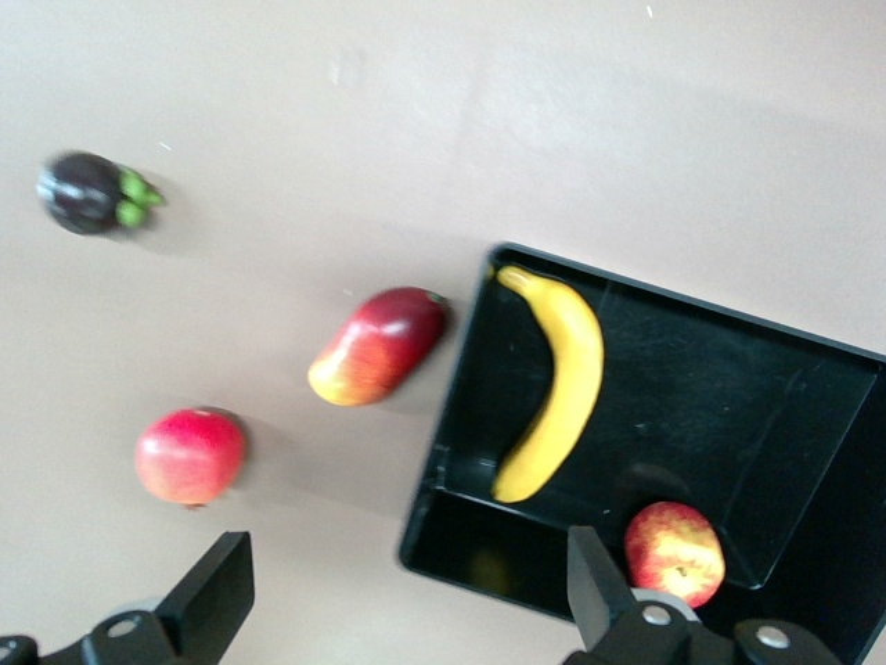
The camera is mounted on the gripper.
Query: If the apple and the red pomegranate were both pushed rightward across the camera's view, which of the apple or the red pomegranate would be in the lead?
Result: The apple.
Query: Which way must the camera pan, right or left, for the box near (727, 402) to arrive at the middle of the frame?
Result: Right.
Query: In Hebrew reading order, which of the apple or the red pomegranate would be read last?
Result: The red pomegranate.
